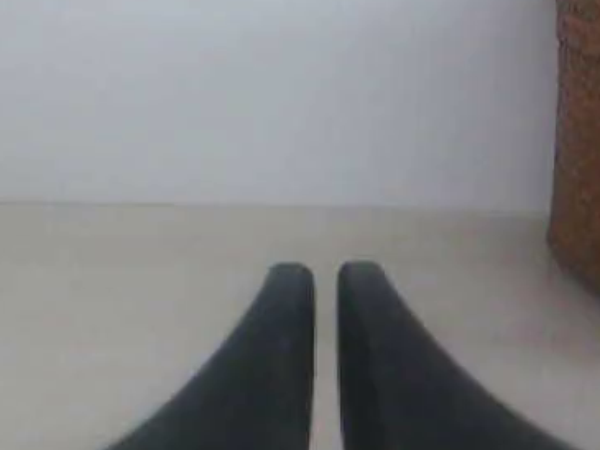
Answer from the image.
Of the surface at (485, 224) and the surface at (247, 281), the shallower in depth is the surface at (247, 281).
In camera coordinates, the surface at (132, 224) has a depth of 68.8 cm.
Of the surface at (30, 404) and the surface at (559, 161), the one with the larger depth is the surface at (559, 161).
